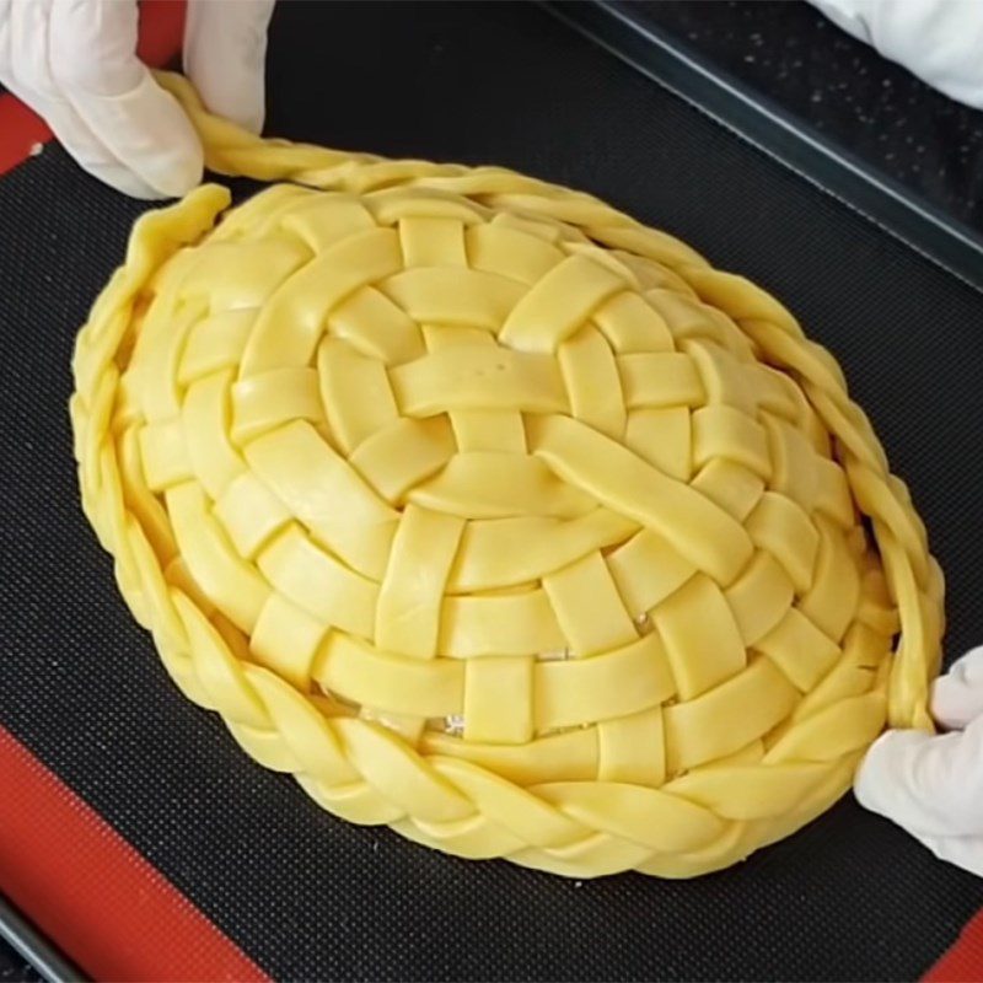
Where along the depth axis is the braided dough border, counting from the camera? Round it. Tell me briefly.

Somewhere near 0.63 m.

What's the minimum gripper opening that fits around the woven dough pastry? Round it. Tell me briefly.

I'd estimate 0.16 m.

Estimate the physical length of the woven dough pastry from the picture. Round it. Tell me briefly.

I'd put the woven dough pastry at 0.23 m.

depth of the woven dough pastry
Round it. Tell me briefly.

0.63 m.

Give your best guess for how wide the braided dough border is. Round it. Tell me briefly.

0.16 m, roughly.

